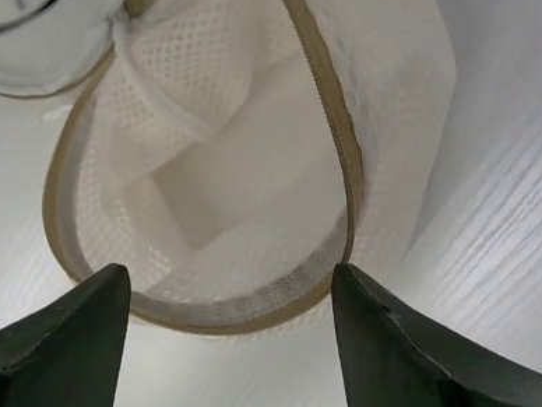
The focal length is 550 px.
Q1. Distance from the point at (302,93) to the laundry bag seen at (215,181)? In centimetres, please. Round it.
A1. Best guess: 6 cm.

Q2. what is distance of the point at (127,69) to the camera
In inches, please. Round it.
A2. Looks like 9 in.

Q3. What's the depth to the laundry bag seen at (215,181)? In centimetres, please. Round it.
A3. It's roughly 28 cm from the lens.

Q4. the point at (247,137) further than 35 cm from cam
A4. no

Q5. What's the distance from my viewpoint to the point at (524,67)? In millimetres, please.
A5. That's 222 mm.

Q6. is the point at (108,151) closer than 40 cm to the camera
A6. yes

